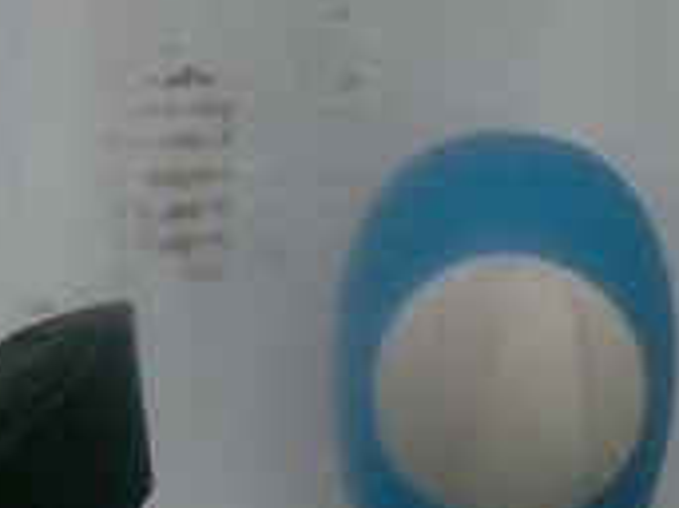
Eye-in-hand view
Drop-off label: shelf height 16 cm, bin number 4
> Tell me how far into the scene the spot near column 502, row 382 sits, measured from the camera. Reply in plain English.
I'd estimate 3.7 in.
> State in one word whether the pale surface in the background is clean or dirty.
Dirty
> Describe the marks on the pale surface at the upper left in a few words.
Stacked rows of brownish smudges
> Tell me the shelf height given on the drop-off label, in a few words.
16 cm
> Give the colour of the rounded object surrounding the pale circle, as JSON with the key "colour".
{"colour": "blue"}
